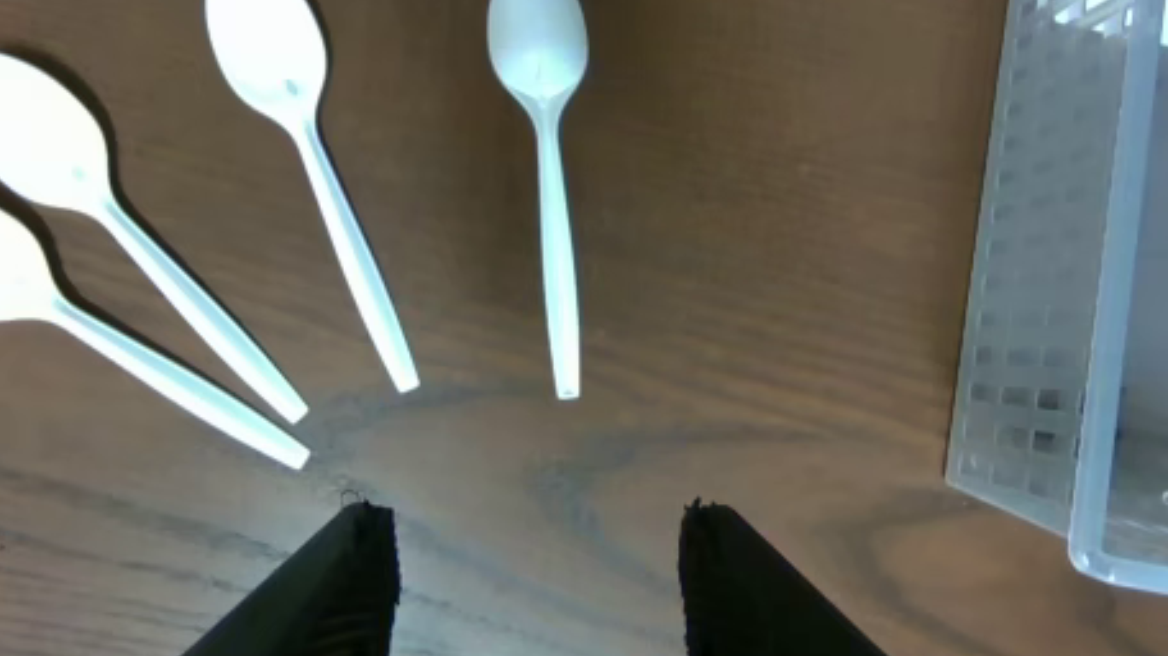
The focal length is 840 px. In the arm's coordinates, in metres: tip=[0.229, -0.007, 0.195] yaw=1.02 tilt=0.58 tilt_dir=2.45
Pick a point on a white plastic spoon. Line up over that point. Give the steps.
White plastic spoon: at (29, 126)
Spot straight below the gripper: (471, 414)
Offset right in the picture ~ -0.158 m
Offset up in the picture ~ 0.099 m
Picture right, in the arm's axes = (cos(yaw), sin(yaw)) = (cos(1.02), sin(1.02)) = (0.523, 0.852)
Picture up, in the arm's axes = (-sin(yaw), cos(yaw)) = (-0.852, 0.523)
Move = offset right * picture right + offset up * picture up = -0.158 * (0.523, 0.852) + 0.099 * (-0.852, 0.523) = (-0.167, -0.083) m
Target = tip + move = (0.229, -0.007) + (-0.167, -0.083) = (0.062, -0.090) m
Distance to move = sqrt((-0.167)**2 + (-0.083)**2) = 0.186 m
Lined up before moving (within 0.02 m)? 0.186 >= 0.02, so no
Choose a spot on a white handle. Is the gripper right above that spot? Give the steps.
White handle: at (178, 383)
Spot straight below the gripper: (471, 414)
Offset right in the picture ~ -0.104 m
Offset up in the picture ~ 0.010 m
Picture right, in the arm's axes = (cos(yaw), sin(yaw)) = (cos(1.02), sin(1.02)) = (0.523, 0.852)
Picture up, in the arm's axes = (-sin(yaw), cos(yaw)) = (-0.852, 0.523)
Move = offset right * picture right + offset up * picture up = -0.104 * (0.523, 0.852) + 0.010 * (-0.852, 0.523) = (-0.063, -0.083) m
Target = tip + move = (0.229, -0.007) + (-0.063, -0.083) = (0.166, -0.090) m
Distance to move = sqrt((-0.063)**2 + (-0.083)**2) = 0.104 m
Lined up (within 0.02 m)? 0.104 >= 0.02, so no
